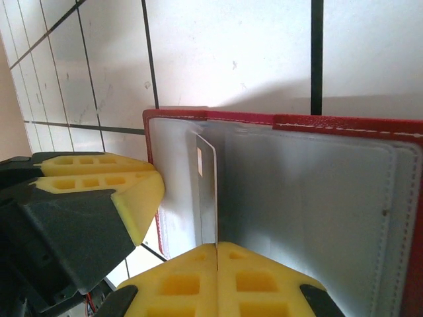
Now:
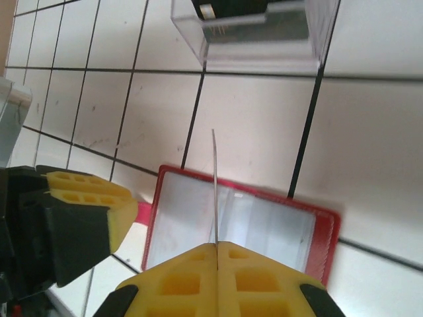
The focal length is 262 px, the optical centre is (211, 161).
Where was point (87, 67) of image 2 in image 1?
[47, 29]
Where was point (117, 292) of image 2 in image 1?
on the gripper
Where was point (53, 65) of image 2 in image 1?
[29, 46]
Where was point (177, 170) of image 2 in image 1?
[152, 116]
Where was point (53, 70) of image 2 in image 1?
[32, 51]
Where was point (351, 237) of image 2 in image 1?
out of view
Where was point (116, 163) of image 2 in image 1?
[103, 132]
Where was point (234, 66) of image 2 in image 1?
out of view
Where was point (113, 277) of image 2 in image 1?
[142, 262]
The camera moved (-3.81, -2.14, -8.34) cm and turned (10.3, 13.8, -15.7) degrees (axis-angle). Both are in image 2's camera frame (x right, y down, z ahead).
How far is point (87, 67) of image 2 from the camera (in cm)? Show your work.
In image 1: (47, 29)
Lens distortion: small
Without the rotation = (47, 29) rotated by (-10.3, -13.8, 15.7) degrees = (8, 16)
Shift in x = 8 − 87 = -79 px
Pixels from centre = 8 − 211 = -203 px
Depth = (focal length × move right − pixels from centre × move ahead) / shift = (262 × (-3.81) − (-203) × (-8.34)) / (-79) = (-998.22 − 1693.02) / (-79) = -2691.24 / (-79) = 34.1 cm
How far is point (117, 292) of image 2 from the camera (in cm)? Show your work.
In image 1: it moves with the camera, so can't triangulate
Depth ≈ 6.1 cm
